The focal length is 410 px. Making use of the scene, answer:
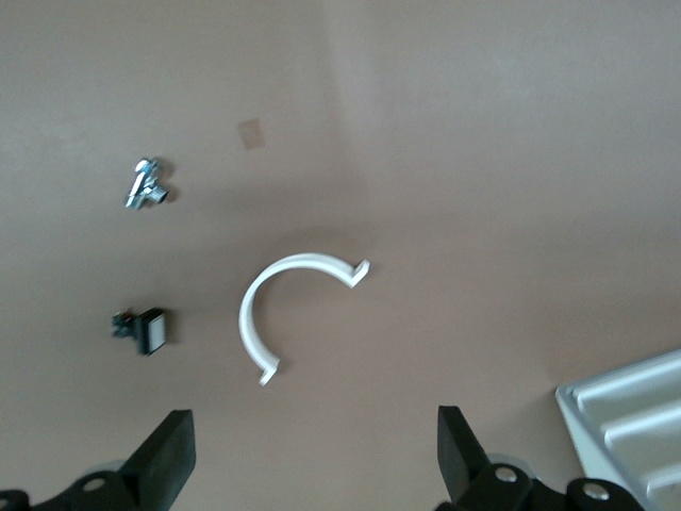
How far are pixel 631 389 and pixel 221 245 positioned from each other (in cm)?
52.0

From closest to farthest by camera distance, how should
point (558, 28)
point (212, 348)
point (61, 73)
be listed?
point (558, 28) < point (61, 73) < point (212, 348)

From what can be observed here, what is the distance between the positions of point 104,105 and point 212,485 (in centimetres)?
52.2

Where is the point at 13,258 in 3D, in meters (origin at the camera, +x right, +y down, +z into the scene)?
(-0.404, -0.002, 0.500)

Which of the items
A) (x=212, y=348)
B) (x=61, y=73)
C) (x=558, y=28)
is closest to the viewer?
(x=558, y=28)

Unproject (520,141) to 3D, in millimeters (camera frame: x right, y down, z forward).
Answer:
(189, -127, 437)

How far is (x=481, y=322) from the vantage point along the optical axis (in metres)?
0.50

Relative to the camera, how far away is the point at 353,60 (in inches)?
16.53

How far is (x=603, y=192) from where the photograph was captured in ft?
1.47

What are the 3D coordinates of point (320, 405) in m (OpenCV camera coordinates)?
(-0.031, 0.192, 0.546)

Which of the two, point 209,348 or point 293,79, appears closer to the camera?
point 293,79

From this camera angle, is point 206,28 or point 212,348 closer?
point 206,28

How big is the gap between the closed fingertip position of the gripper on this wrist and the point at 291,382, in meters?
0.39

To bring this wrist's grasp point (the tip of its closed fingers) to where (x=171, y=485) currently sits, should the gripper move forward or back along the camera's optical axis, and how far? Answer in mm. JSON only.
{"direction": "back", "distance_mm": 32}

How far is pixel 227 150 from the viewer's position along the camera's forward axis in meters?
0.45

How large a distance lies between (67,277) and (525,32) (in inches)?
23.04

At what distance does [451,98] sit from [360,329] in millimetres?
282

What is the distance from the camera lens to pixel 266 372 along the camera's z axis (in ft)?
1.68

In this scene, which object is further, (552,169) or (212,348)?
(212,348)

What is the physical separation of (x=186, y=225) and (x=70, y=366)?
0.26 m

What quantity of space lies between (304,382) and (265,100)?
0.34 metres

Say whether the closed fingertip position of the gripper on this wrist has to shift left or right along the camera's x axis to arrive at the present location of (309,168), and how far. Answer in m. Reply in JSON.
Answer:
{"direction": "left", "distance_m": 0.028}

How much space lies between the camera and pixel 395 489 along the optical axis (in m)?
0.58

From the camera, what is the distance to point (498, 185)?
1.482 feet

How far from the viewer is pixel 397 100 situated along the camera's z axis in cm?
43.0

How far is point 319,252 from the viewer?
1.585 feet

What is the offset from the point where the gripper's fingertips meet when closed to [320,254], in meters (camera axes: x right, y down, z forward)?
(-0.017, -0.068, 0.319)
